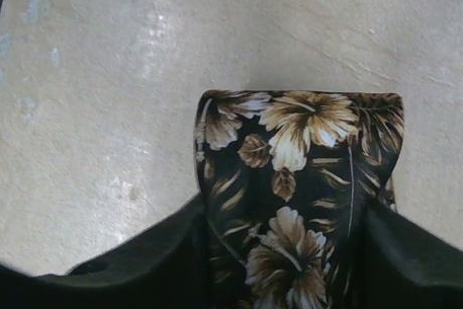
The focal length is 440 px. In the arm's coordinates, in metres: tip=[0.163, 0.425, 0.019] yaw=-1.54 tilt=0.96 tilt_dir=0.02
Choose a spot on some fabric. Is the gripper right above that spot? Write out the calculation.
Fabric: pixel (298, 149)
Where the gripper would land: (285, 184)
Offset right in the image ≈ 0.002 m
Offset up in the image ≈ 0.011 m
Image right, in the arm's axes = (cos(yaw), sin(yaw)) = (cos(-1.54), sin(-1.54)) = (0.031, -1.000)
Image up, in the arm's axes = (-sin(yaw), cos(yaw)) = (1.000, 0.031)
Move = offset right * image right + offset up * image up = 0.002 * (0.031, -1.000) + 0.011 * (1.000, 0.031) = (0.011, -0.002) m
Goal = tip + move = (0.163, 0.425) + (0.011, -0.002) = (0.174, 0.423) m
Distance to move = sqrt(0.011^2 + (-0.002)^2) = 0.011 m
Lined up (within 0.02 m)? 0.011 < 0.02, so yes
